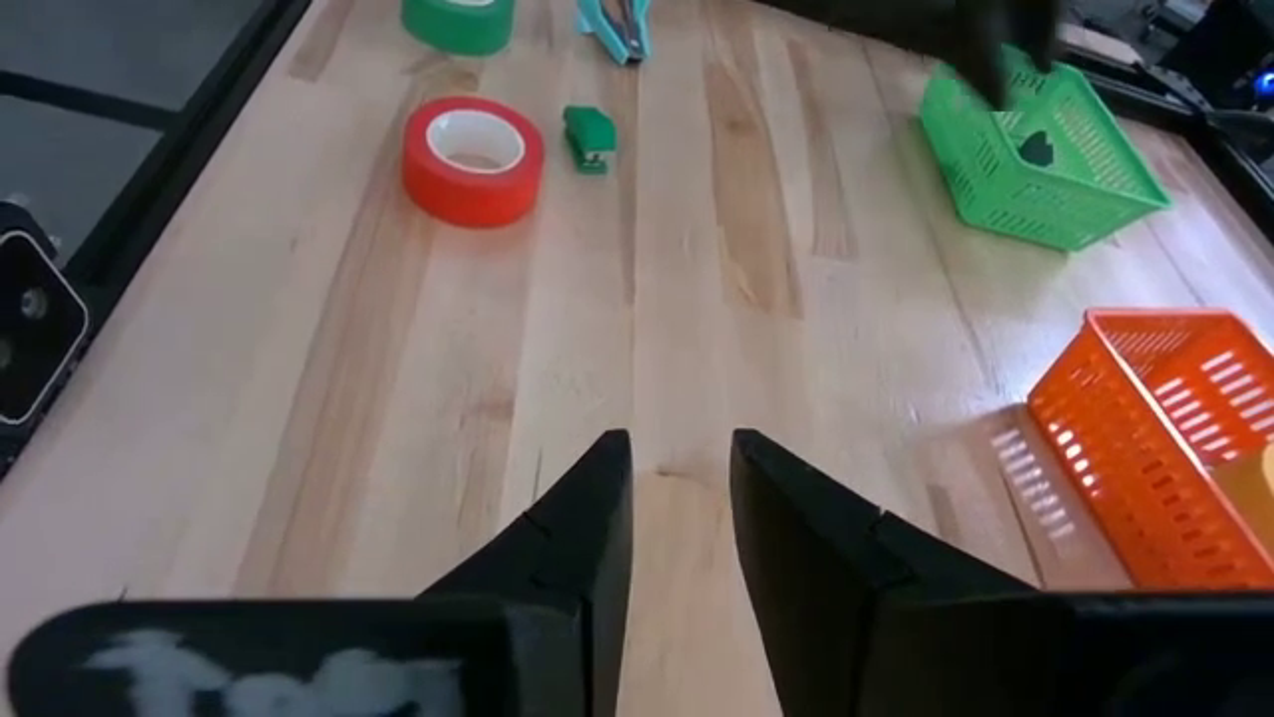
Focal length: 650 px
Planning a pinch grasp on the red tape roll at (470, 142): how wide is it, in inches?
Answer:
2.3 in
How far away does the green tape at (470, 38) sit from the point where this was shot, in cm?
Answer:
35.5 cm
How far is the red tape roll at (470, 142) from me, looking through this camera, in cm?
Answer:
29.1 cm
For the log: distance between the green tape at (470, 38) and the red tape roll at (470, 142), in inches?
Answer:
4.1 in
